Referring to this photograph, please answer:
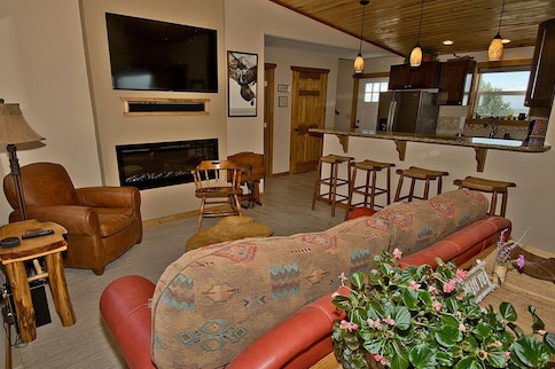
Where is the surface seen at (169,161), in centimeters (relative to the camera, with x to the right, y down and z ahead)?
(-136, -29, 399)

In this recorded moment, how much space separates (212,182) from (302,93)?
3.24 meters

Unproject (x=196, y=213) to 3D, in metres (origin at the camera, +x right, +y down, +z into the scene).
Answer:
(-1.10, 0.40, 4.32)

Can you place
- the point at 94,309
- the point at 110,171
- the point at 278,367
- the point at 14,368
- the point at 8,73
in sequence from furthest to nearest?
the point at 110,171, the point at 8,73, the point at 94,309, the point at 14,368, the point at 278,367

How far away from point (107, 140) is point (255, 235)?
209 centimetres

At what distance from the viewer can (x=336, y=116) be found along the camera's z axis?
7.76m

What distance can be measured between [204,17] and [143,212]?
2488mm

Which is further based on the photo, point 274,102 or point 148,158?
point 274,102

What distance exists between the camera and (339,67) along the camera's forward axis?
7.55 meters

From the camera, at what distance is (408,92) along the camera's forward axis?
21.6ft

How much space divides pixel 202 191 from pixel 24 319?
6.84 feet

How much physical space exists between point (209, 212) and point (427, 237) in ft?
9.30

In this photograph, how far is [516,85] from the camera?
20.3 ft

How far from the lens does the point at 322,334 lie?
0.89 metres

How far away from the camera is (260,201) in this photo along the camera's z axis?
5.01 meters

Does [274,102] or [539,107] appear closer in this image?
[539,107]

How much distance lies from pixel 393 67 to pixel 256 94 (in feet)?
11.0

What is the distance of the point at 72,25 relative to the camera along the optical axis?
3162 mm

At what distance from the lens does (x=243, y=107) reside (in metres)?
4.76

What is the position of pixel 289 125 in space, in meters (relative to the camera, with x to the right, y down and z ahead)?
(0.22, -1.19, 6.66)

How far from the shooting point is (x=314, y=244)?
105cm

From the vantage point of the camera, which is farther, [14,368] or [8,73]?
[8,73]

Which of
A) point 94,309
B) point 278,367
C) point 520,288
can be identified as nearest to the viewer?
point 278,367
